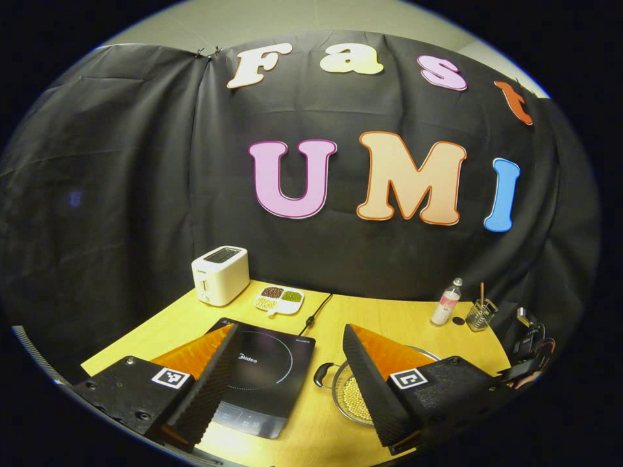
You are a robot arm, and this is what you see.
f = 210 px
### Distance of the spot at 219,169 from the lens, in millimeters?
691 mm.

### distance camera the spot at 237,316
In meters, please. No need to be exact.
0.55 m.

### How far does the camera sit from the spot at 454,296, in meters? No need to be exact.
0.49 m.

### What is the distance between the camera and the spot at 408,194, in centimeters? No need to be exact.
55 cm.

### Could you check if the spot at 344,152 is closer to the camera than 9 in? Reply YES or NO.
NO.

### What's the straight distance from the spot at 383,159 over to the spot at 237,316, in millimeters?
676 mm.

